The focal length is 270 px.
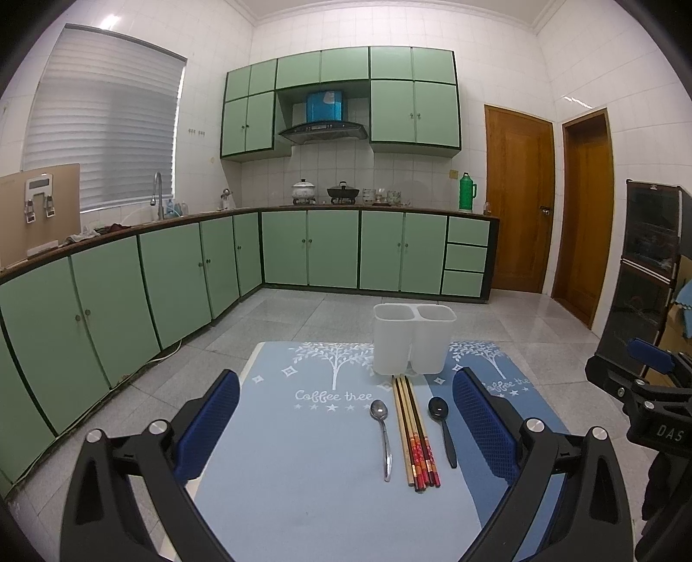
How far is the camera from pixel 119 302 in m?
0.953

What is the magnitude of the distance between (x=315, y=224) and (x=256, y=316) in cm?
92.8

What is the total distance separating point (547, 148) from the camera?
76.57 inches

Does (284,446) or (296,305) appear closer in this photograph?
(284,446)

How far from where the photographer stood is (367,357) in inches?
21.36

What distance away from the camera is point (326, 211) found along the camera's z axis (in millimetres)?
2172

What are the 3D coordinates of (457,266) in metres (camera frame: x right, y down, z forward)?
(0.948, -0.229, 2.098)

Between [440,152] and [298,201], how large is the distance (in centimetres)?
143.5

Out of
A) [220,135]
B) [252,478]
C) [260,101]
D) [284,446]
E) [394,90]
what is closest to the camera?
[252,478]

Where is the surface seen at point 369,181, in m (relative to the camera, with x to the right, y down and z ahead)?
(0.240, -1.128, 2.514)

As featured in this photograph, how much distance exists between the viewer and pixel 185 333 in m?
1.452

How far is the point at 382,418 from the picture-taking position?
1.231 ft

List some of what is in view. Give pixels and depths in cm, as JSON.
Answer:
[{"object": "white two-compartment utensil holder", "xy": [413, 339], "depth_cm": 46.1}, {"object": "blue table mat", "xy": [303, 454], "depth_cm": 31.1}, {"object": "metal spoon", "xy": [383, 436], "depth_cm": 34.3}, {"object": "black spoon", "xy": [443, 428], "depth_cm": 34.5}]

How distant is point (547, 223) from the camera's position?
2233mm

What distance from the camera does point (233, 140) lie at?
218.0 cm

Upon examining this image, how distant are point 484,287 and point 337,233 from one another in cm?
137.8

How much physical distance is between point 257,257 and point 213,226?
2.449ft

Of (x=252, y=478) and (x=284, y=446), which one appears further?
(x=284, y=446)
